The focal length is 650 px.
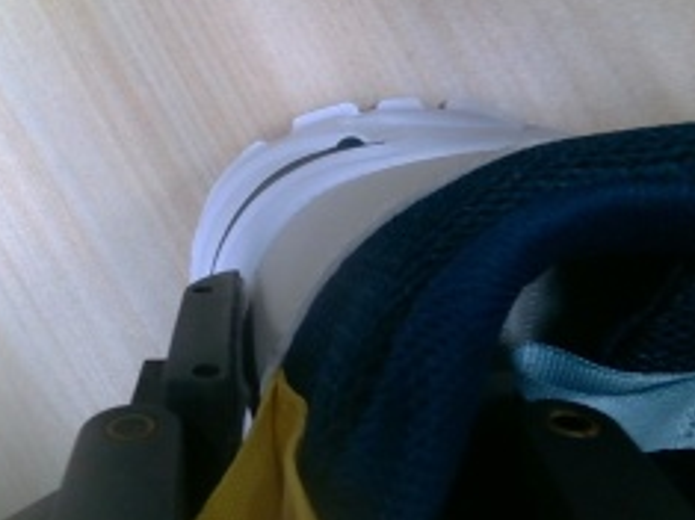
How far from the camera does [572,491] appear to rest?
0.064 meters

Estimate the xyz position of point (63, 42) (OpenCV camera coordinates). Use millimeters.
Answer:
(-66, -50, 142)

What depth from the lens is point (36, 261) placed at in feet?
0.502

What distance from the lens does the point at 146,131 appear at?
0.481 ft

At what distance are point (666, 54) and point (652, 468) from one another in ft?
0.341

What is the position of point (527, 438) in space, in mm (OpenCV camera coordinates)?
(19, 19, 72)

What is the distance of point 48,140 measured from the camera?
147 millimetres

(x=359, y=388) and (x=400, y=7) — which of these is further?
(x=400, y=7)

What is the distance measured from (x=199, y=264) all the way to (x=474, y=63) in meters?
0.075

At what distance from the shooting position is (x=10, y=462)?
0.539ft

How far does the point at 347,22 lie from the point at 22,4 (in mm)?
75

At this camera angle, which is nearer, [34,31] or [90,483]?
[90,483]

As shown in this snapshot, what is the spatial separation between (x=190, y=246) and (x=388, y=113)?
0.055m

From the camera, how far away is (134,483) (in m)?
0.060

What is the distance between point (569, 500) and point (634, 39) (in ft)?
0.367

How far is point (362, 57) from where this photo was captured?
0.471 ft

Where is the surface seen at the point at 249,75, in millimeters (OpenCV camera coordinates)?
(-22, -41, 144)

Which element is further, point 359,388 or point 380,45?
point 380,45

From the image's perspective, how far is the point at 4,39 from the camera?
0.467 ft

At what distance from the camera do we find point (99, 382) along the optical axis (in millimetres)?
159
